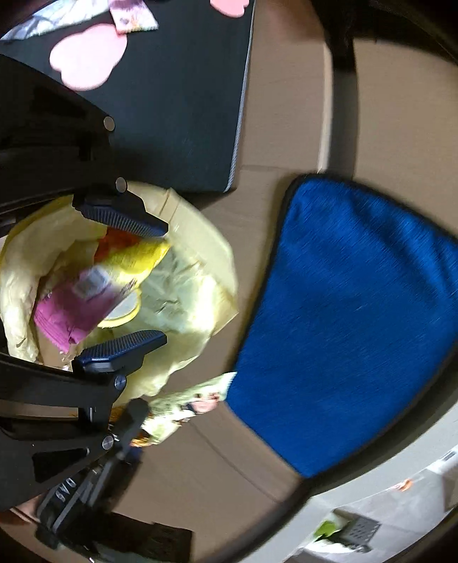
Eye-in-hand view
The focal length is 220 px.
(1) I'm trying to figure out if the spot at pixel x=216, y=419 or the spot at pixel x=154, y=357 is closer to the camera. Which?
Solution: the spot at pixel x=154, y=357
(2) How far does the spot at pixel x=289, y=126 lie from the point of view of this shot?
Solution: ~15.0 cm
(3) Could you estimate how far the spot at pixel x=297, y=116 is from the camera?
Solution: ~14.1 cm
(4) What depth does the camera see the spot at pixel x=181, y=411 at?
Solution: ~14.8 cm
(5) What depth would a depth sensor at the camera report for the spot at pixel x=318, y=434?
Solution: ~19.2 cm
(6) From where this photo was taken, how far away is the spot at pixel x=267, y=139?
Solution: ~17.2 cm
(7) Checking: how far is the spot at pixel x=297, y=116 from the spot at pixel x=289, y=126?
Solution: ~1.2 cm
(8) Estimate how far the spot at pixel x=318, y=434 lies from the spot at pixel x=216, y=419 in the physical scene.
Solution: ~21.9 cm
